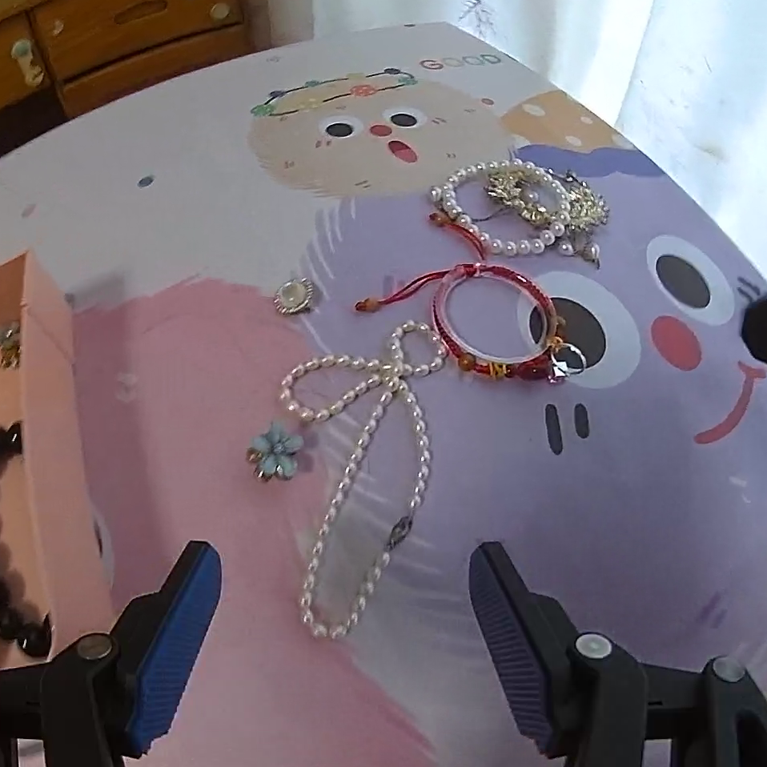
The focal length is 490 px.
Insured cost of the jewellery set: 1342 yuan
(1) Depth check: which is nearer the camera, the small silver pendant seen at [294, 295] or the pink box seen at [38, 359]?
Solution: The pink box.
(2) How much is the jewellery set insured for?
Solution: The jewellery set is insured for 1342 yuan.
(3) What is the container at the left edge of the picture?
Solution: It is an open pink box with some jewellery inside.
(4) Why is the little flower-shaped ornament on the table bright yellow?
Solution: The flower-shaped ornament is actually light blue, not bright yellow.
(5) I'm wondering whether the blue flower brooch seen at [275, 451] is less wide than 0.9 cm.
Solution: No.
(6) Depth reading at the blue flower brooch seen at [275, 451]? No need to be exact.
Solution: Roughly 18 cm.
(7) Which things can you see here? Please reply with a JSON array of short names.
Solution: ["pearl necklace", "pearl bracelet", "red cord bracelet", "flower-shaped ornament", "small round ornament", "gold-coloured jewellery", "open box", "black beads", "table with cartoon faces", "wooden drawers", "curtain", "gripper jaws"]
